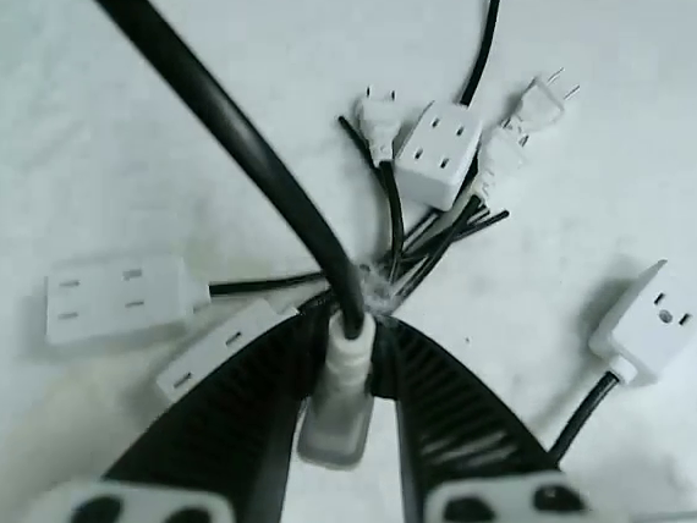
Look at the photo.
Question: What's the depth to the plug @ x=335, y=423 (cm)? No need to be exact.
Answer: Approx. 13 cm.

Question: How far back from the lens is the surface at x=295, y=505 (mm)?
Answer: Approx. 196 mm.

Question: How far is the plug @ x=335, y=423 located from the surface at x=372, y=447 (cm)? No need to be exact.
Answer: Approx. 9 cm.

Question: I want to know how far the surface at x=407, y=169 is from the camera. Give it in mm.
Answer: Approx. 246 mm.

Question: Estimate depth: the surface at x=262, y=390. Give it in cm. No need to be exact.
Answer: Approx. 10 cm.

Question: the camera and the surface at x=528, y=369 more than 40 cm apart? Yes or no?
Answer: No.

